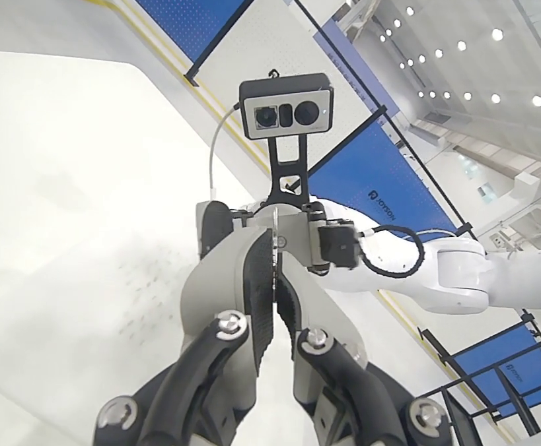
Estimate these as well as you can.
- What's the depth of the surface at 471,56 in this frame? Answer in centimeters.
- Approximately 608.8 centimeters
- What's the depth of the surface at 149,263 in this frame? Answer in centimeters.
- Approximately 35.7 centimeters
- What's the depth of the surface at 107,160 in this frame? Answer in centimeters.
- Approximately 41.3 centimeters
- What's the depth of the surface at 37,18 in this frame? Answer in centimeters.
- Approximately 173.1 centimeters
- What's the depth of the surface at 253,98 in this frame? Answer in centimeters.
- Approximately 22.8 centimeters
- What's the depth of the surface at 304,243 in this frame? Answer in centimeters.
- Approximately 22.2 centimeters
